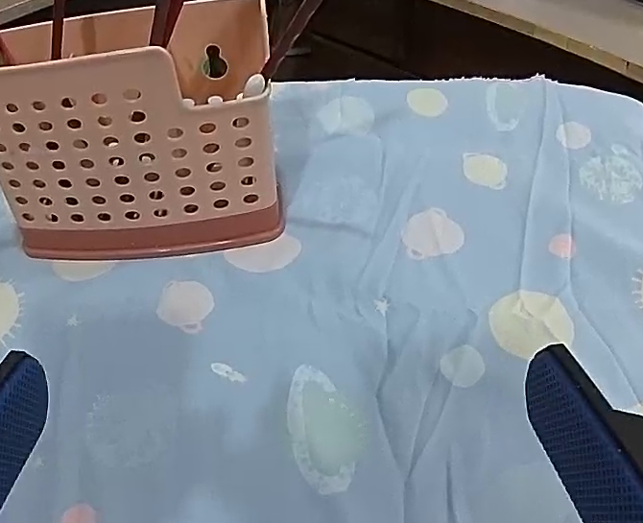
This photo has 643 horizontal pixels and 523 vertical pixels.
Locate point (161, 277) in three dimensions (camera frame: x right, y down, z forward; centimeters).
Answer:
(-9.9, 1.1, 36.3)

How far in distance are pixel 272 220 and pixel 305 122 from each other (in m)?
0.118

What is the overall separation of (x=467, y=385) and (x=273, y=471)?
108mm

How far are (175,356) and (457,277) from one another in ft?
0.560

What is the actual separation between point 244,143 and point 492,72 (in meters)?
0.544

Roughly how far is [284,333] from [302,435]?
65 mm

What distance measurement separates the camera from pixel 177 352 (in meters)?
0.323

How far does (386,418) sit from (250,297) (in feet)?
0.366

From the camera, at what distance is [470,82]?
491 millimetres

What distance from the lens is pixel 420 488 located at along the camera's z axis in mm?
264

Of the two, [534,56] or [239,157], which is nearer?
[239,157]

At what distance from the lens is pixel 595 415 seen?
84 mm

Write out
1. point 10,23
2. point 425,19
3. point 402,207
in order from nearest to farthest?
point 402,207
point 10,23
point 425,19

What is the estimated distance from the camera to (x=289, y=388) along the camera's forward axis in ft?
1.008

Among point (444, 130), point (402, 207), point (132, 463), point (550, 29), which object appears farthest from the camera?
point (550, 29)

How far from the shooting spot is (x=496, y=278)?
351 millimetres

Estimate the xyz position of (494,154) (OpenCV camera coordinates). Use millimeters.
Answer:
(132, -79, 435)

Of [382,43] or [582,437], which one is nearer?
[582,437]

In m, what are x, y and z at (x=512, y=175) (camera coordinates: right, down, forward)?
(0.141, -0.061, 0.419)

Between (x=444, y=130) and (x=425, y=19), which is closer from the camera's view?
(x=444, y=130)

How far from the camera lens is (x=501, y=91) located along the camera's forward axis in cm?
48.2

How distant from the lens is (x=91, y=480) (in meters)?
0.267

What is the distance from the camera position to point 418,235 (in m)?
0.382
